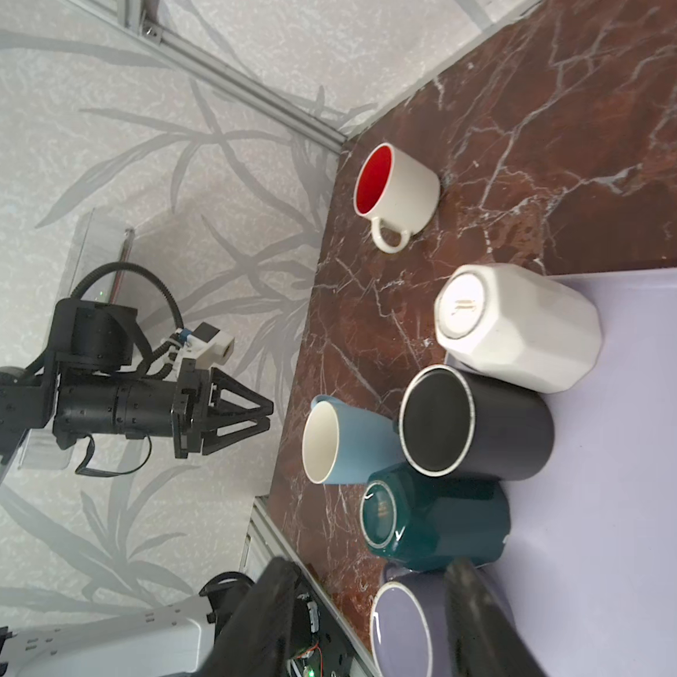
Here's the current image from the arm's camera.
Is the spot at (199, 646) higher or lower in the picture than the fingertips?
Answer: Lower.
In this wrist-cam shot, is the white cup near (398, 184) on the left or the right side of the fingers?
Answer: Right.
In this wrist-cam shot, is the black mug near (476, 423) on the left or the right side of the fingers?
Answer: Right.
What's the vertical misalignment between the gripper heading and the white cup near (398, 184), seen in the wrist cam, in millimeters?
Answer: Up: 43 millimeters.
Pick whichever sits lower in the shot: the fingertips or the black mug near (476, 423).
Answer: The fingertips.
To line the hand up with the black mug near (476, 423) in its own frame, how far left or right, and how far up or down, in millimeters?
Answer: Right: 79 millimeters, then down: 74 millimeters.
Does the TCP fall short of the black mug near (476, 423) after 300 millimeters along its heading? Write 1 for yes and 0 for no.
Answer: 0
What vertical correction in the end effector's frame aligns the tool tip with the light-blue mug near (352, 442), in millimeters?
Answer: Down: 173 millimeters.
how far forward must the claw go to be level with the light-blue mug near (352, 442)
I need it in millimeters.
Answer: 257 millimeters.
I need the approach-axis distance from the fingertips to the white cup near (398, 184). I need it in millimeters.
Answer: 434 millimeters.
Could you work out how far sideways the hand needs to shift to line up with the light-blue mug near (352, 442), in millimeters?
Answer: Left: 8 millimeters.
